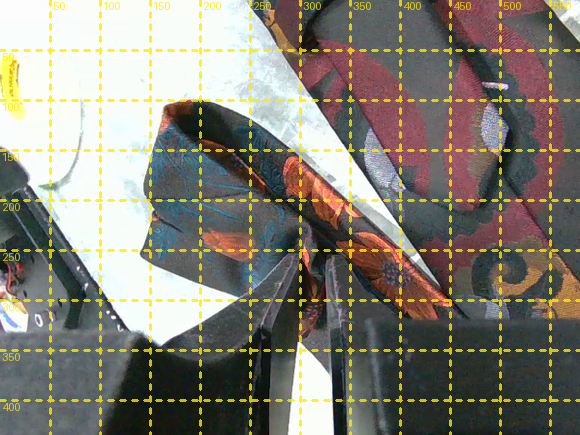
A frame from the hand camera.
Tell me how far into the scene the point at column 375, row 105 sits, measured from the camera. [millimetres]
119 millimetres
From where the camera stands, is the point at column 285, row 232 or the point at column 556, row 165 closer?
the point at column 556, row 165
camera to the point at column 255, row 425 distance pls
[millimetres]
67 millimetres
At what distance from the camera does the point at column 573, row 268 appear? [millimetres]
101 millimetres
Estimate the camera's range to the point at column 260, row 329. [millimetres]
82 millimetres
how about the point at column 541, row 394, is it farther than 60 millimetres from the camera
no
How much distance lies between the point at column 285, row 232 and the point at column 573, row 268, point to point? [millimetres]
85 millimetres
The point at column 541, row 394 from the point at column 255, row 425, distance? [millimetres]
49 millimetres
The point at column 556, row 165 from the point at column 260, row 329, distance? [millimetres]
83 millimetres
